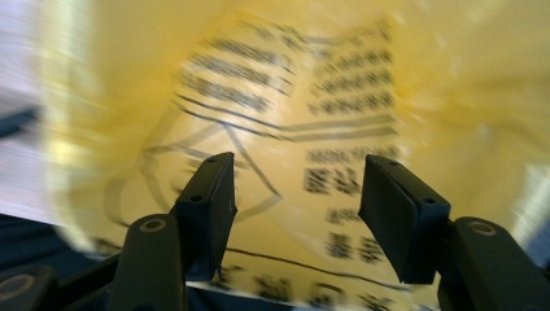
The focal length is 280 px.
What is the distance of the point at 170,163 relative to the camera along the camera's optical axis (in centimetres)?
23.3

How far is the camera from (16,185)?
0.785ft

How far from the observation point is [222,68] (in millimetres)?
212

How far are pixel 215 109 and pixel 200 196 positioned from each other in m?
0.153

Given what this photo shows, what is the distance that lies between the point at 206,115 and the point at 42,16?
0.135 metres

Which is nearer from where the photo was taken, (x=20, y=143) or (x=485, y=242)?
(x=485, y=242)

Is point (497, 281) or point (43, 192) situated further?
point (43, 192)

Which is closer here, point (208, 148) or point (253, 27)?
point (253, 27)

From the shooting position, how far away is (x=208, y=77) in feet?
0.701

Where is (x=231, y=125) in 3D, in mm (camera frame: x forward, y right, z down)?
(225, -34, -24)

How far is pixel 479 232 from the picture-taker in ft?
0.217

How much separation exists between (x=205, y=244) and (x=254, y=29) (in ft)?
0.571

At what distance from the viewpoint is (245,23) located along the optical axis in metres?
0.204

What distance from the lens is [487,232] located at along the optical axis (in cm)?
6.6

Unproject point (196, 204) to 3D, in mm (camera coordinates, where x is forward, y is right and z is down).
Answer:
(73, -20, 13)

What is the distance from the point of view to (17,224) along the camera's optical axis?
0.260 m

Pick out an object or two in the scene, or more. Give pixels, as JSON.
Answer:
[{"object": "blurred printed bag", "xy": [292, 83]}]

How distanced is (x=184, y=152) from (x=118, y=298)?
19.0 cm
